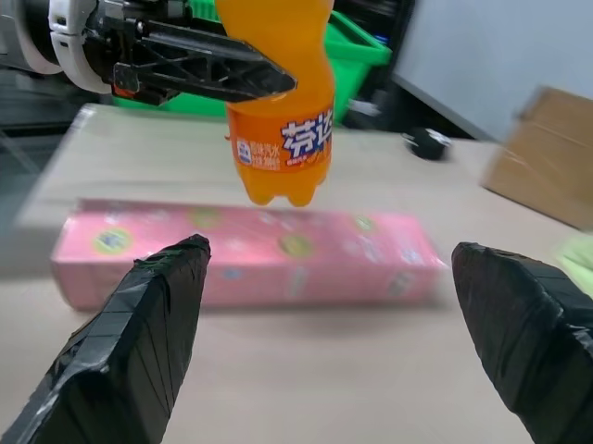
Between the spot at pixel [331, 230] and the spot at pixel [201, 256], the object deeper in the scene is the spot at pixel [331, 230].
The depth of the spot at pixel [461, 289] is four inches.
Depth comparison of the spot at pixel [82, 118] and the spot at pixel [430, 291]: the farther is the spot at pixel [82, 118].
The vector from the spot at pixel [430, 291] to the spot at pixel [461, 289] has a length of nine inches.
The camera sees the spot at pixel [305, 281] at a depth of eleven inches.
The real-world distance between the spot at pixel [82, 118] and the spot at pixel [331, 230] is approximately sixteen inches.
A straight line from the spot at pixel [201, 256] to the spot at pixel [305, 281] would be seven inches long.
